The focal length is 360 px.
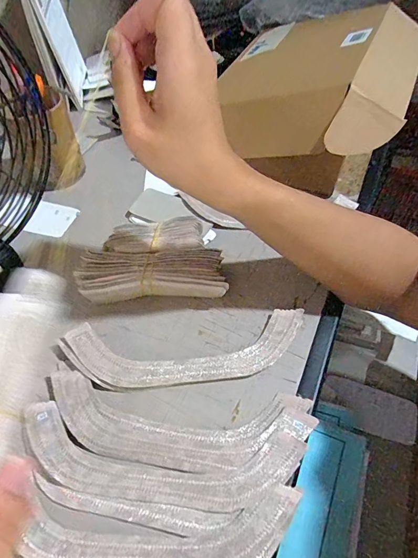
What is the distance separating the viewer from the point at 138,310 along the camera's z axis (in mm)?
370

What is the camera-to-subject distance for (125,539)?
249mm

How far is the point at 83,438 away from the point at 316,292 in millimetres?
253

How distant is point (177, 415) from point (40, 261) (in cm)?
21.8

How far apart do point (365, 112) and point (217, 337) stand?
0.269 m

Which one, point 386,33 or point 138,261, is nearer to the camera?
point 138,261

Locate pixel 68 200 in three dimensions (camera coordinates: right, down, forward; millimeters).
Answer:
(-238, -133, 614)

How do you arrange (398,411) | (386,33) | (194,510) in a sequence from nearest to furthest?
1. (194,510)
2. (398,411)
3. (386,33)

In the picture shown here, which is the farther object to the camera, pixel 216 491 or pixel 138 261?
pixel 138 261

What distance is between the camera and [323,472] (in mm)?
362

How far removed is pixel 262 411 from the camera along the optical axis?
0.992 ft

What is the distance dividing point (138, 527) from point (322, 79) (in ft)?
2.516

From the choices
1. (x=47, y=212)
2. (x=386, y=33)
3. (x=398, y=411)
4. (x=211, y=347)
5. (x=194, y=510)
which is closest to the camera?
(x=194, y=510)

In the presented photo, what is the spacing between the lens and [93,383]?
1.028 feet

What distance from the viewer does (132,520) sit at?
256mm

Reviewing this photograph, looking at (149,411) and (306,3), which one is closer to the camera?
(149,411)

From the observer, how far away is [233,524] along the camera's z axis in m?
0.250

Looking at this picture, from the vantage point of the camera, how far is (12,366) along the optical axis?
0.175 meters

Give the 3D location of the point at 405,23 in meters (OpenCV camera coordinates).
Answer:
(0.301, -0.392, 0.557)

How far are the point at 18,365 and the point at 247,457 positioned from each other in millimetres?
183

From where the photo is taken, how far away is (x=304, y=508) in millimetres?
346

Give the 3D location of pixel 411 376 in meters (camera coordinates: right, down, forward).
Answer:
(0.248, 0.120, 0.445)

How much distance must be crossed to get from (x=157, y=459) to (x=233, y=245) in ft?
0.771
